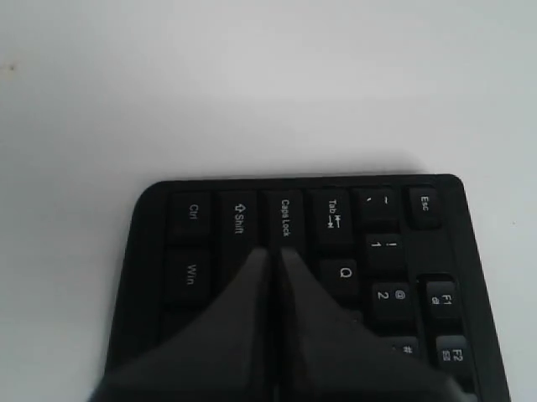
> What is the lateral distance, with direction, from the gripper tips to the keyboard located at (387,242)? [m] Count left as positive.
-0.046
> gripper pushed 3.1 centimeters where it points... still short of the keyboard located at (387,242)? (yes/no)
yes
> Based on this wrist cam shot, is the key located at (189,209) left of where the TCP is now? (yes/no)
yes
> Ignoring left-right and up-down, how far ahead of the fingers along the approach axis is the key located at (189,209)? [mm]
53
